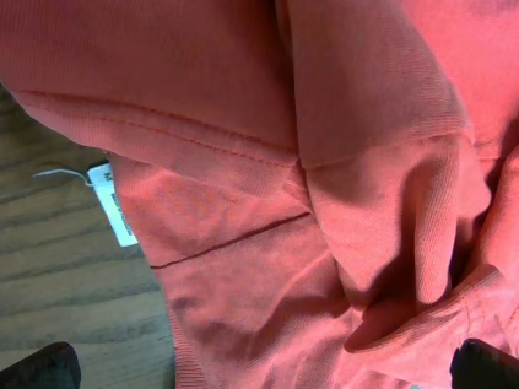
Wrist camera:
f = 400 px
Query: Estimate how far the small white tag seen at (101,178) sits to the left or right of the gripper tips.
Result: 6.0 centimetres to the left
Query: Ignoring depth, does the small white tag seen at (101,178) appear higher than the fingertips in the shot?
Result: yes
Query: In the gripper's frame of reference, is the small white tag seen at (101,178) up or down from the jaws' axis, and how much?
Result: 2.2 centimetres up
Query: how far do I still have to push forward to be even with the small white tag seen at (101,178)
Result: 6.7 centimetres
